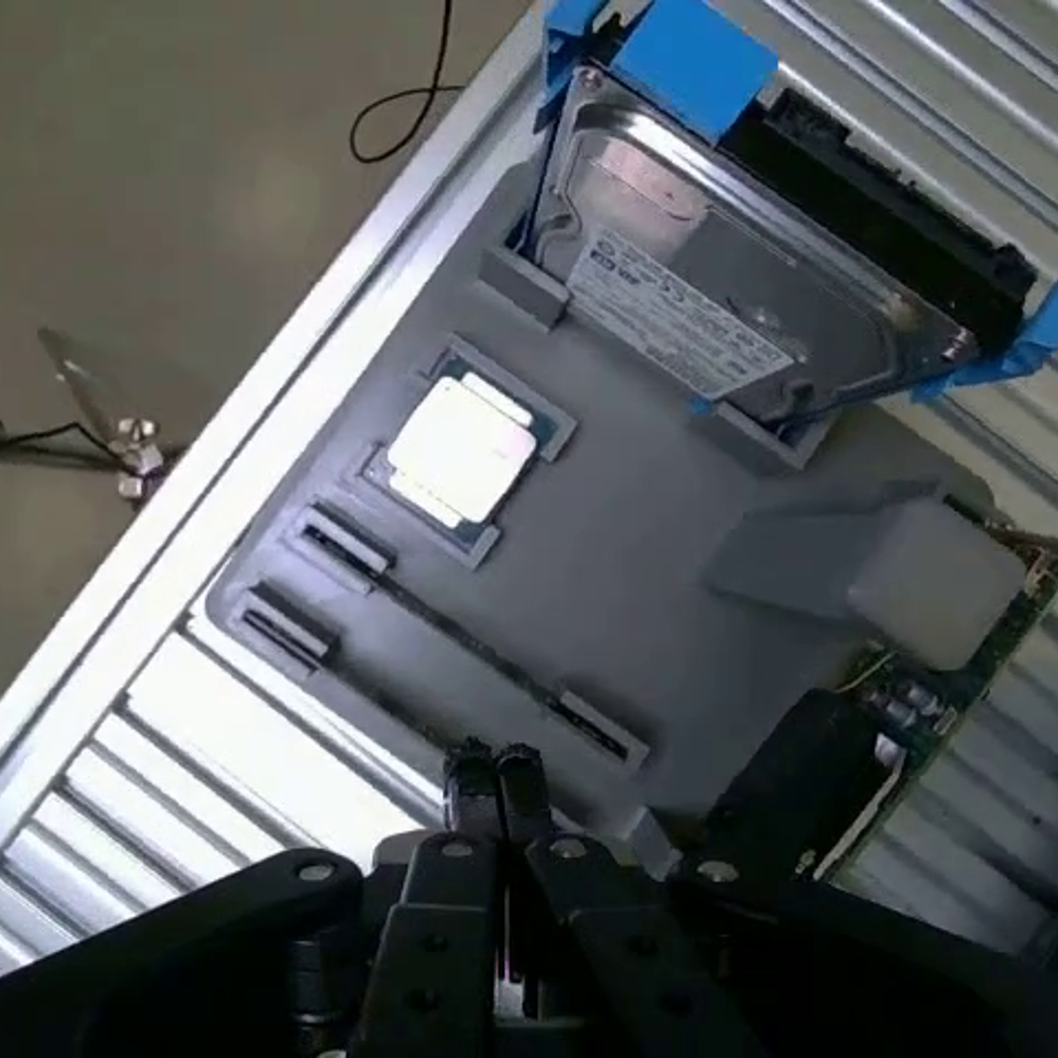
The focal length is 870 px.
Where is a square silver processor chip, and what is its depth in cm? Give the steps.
Location: (461, 450)
Edge pixels: (421, 508), (502, 393)
Size in the image = √((502 − 421)² + (508 − 393)²) = 141 px
Physical size ≈ 4.9 cm
Depth = focal length × physical size ÷ size in the image = 870 × 4.9 ÷ 141 = 30.2 cm
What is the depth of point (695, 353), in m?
0.26
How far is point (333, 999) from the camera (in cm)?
9.9
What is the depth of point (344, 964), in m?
0.10
